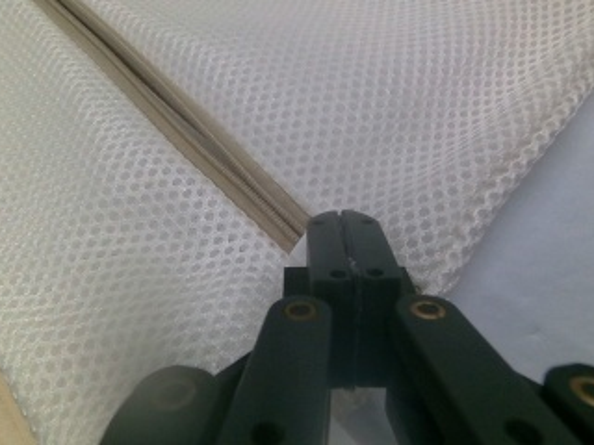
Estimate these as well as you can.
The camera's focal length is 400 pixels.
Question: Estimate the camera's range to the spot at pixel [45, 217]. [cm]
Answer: Around 10.7 cm.

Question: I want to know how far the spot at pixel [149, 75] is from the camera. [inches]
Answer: 5.7 in from the camera.

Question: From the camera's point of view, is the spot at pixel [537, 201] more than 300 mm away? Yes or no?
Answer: No

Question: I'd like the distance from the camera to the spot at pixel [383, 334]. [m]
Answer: I'd estimate 0.073 m.

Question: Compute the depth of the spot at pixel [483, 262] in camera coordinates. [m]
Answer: Maybe 0.110 m.

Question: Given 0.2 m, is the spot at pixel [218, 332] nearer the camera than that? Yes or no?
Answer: Yes

